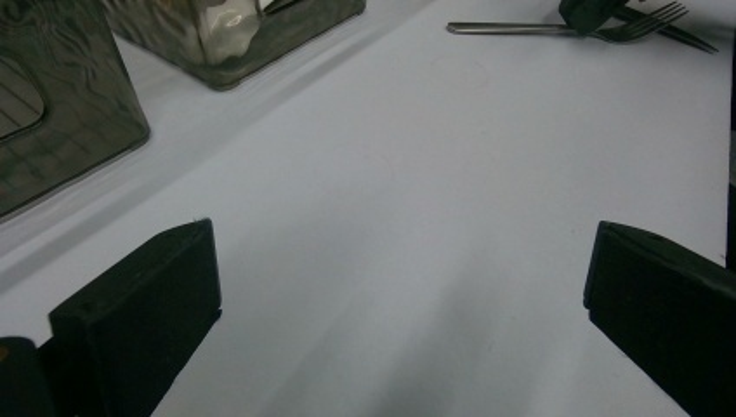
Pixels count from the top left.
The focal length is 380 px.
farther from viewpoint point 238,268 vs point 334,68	point 334,68
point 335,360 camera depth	0.135m
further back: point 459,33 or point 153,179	point 459,33
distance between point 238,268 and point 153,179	0.065m
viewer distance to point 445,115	0.227m
